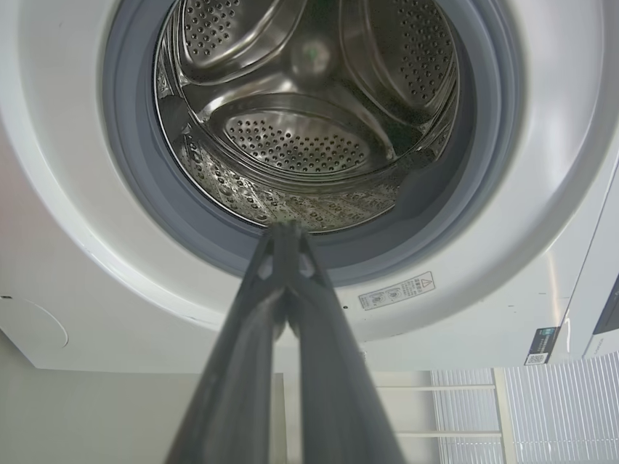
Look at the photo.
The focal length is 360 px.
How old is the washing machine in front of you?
I can't tell the washing machine's age from this photo.

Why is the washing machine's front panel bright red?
It isn't red; it's white.

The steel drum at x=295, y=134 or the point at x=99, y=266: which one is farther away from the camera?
the steel drum at x=295, y=134

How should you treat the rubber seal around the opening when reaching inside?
Avoid snagging or scraping it.

